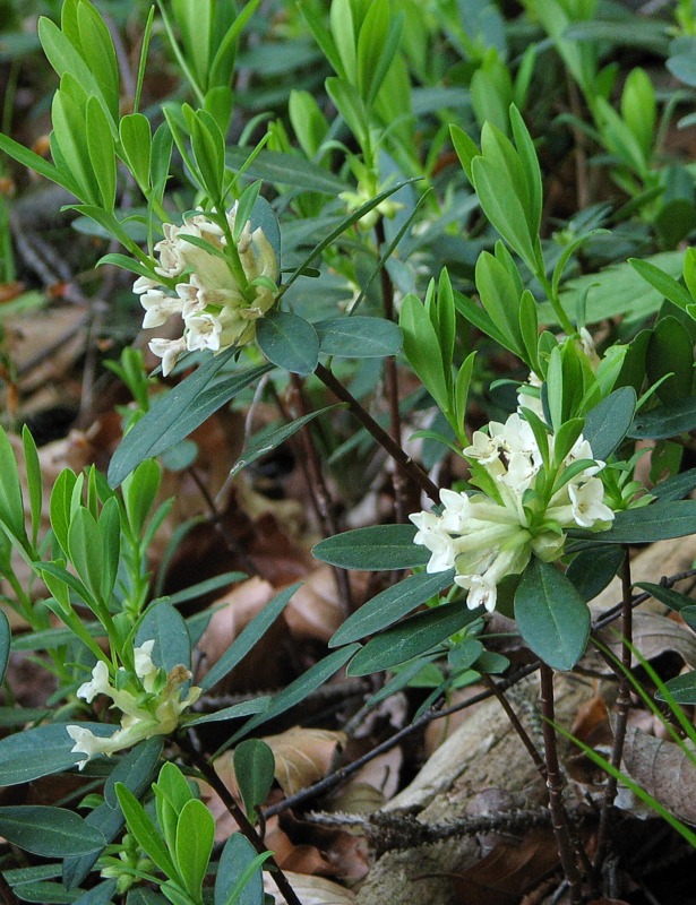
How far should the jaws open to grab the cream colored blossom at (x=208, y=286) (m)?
~0.04 metres.
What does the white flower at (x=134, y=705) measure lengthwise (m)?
~0.03 metres.
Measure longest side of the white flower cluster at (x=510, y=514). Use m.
~0.04 metres.
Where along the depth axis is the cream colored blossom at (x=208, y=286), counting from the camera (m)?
~0.34 metres.
